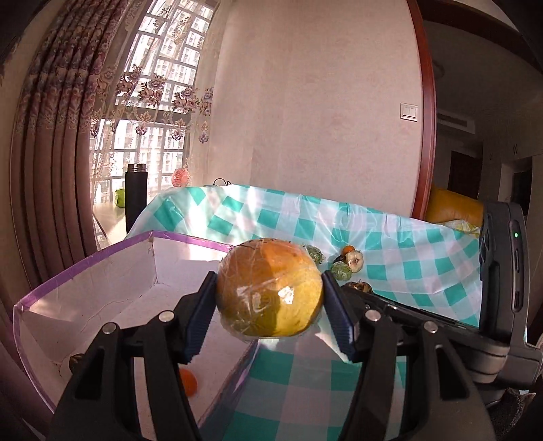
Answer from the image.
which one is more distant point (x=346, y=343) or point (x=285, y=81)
Point (x=285, y=81).
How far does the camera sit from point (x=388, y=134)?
Point (x=388, y=134) sits about 830 mm away.
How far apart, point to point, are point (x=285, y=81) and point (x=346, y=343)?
I get 1341 mm.
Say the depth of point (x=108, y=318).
243 mm, roughly.
